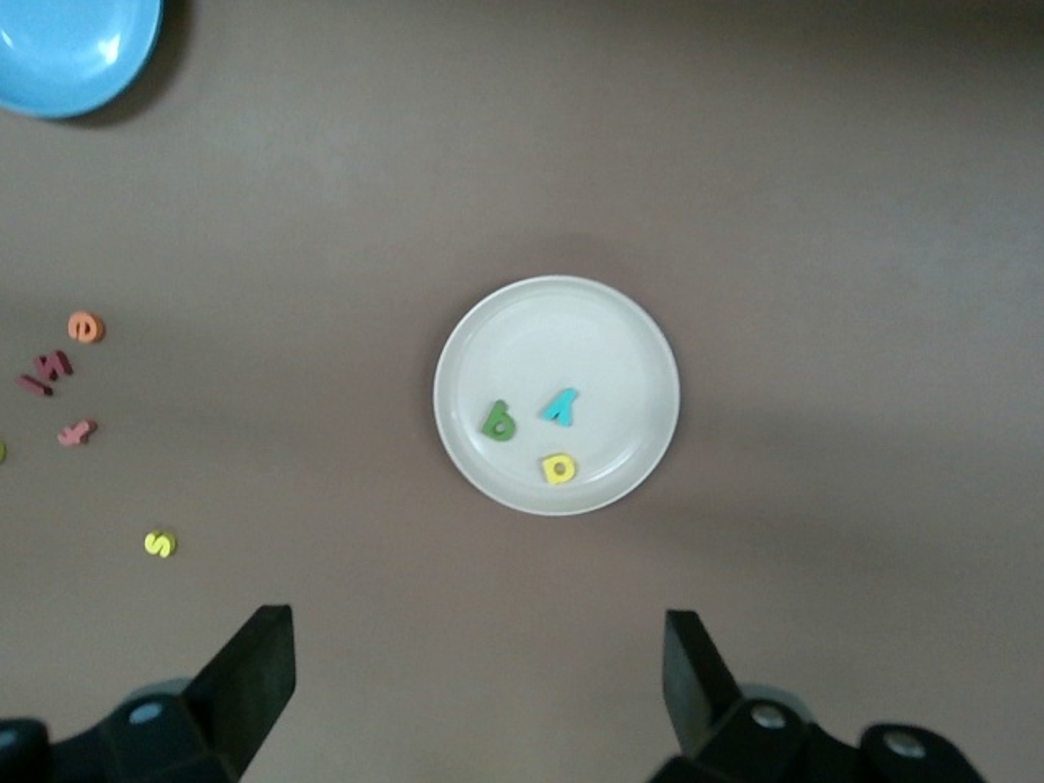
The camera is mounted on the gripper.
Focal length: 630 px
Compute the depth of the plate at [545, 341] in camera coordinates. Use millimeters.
522 millimeters
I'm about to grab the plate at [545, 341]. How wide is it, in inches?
7.8 inches
